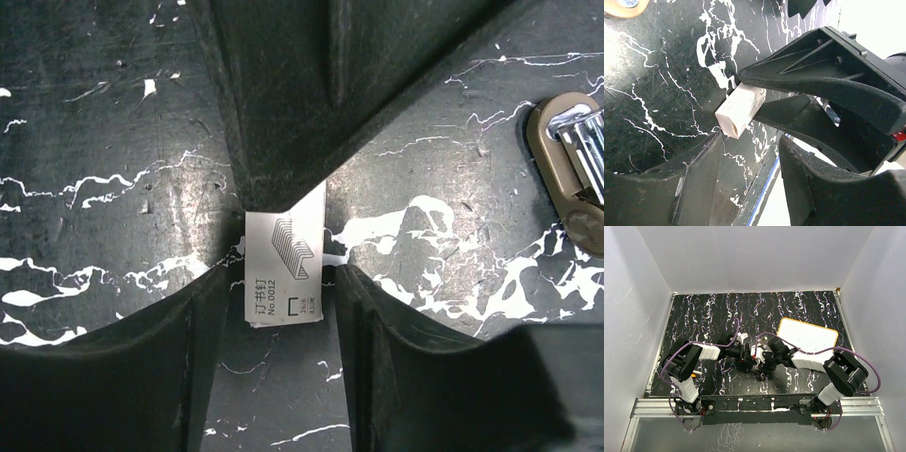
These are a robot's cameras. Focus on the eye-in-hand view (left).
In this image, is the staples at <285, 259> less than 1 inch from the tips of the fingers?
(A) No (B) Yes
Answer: B
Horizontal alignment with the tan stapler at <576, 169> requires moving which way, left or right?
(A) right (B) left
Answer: A
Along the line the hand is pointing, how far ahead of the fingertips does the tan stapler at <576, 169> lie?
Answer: 2.5 centimeters
